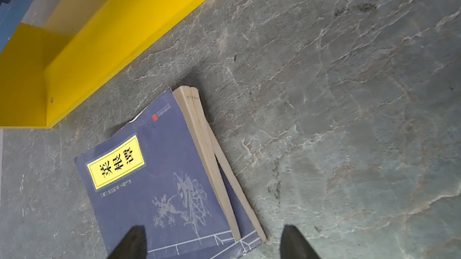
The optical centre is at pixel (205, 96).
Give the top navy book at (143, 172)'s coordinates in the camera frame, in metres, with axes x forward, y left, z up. [0.273, 0.073, -0.079]
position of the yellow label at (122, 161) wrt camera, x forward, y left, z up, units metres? [0.294, 0.102, -0.073]
